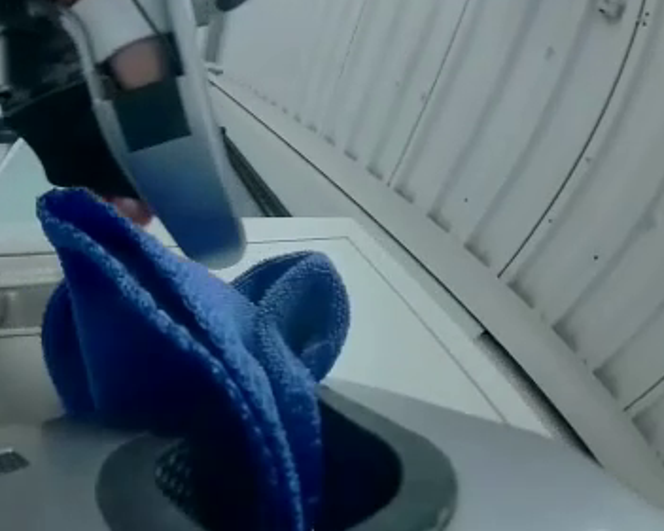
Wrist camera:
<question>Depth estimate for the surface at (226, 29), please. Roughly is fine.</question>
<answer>Around 11 feet.</answer>
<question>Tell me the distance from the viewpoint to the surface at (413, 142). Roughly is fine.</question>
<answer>Around 5 feet.</answer>
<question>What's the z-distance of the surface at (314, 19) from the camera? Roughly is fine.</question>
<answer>Around 6 feet.</answer>
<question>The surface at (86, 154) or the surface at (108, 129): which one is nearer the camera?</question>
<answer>The surface at (108, 129).</answer>
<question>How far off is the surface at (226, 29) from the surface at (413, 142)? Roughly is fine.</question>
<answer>Around 13 feet.</answer>
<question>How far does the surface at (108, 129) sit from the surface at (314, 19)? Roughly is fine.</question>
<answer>Around 8 feet.</answer>
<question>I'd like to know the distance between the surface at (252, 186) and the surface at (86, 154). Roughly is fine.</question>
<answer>Around 7 feet.</answer>
